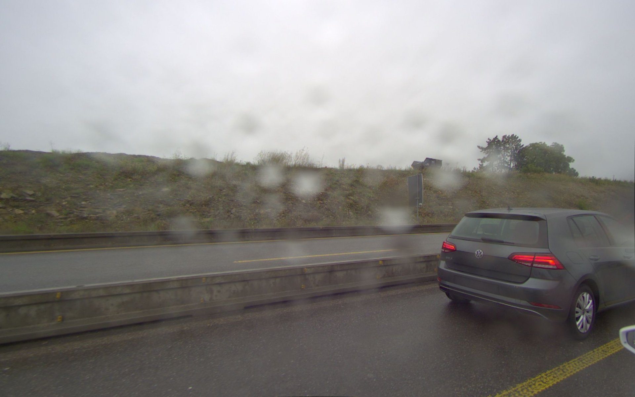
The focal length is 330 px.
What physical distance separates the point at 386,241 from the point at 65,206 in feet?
50.0

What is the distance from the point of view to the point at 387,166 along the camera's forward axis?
34459mm

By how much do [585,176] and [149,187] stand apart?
2608 inches

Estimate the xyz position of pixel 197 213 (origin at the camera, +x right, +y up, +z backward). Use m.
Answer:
(-6.77, -0.66, -18.08)

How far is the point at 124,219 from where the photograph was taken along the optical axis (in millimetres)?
15519

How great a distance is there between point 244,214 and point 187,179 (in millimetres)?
4942

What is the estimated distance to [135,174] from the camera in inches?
753

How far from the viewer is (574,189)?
1844 inches

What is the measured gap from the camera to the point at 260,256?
8.45 metres

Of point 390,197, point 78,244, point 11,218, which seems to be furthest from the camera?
point 390,197

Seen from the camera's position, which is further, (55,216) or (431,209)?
(431,209)

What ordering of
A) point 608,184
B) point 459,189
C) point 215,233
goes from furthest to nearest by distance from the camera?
point 608,184 → point 459,189 → point 215,233

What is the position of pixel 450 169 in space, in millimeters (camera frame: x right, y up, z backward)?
(16216, 3770, -40328)

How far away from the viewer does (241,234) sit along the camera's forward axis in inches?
484

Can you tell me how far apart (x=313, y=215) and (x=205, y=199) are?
6679 mm

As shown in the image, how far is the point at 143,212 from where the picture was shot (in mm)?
16521

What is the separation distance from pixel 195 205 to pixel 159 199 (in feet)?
6.22

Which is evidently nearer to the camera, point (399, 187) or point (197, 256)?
point (197, 256)

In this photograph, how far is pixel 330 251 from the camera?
30.9 feet

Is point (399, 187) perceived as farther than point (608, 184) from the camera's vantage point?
No

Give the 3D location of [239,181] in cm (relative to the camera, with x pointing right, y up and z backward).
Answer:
(-554, 127, -2240)

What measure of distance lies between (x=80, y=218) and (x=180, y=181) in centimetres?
586

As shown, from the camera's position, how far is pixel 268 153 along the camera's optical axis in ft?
87.1
